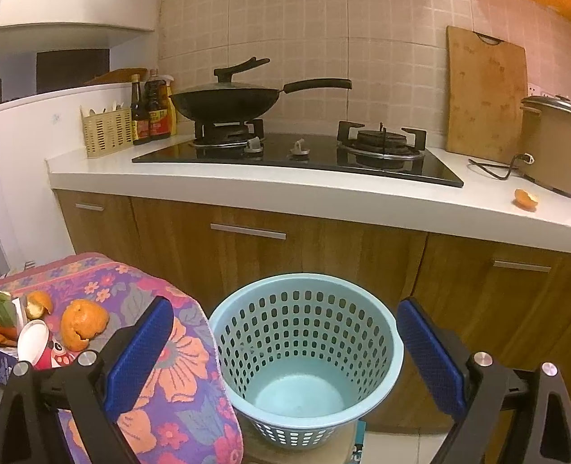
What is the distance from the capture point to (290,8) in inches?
28.99

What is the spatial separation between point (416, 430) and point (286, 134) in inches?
42.48

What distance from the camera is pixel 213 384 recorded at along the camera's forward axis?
0.816 ft

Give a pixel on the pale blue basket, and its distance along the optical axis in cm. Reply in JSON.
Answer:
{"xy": [305, 351], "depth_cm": 52.4}

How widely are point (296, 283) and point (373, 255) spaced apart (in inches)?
5.35

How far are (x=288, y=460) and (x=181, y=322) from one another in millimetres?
342

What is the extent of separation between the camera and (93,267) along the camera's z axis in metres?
0.376

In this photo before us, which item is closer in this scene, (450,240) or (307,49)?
(450,240)

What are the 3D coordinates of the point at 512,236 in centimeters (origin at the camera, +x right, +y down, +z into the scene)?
(35.3, 1.0, 32.4)

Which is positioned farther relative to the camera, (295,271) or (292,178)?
(295,271)

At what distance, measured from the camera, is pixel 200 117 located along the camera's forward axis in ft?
2.151

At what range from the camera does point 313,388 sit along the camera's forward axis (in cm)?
51.1

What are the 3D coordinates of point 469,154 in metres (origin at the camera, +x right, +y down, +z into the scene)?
(0.594, -0.245, 0.724)

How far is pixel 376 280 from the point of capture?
1.490ft

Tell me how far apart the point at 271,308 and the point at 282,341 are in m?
0.091

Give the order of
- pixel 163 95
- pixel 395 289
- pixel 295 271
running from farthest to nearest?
pixel 163 95
pixel 295 271
pixel 395 289

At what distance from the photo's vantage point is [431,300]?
1.441 ft

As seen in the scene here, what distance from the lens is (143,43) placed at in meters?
0.909
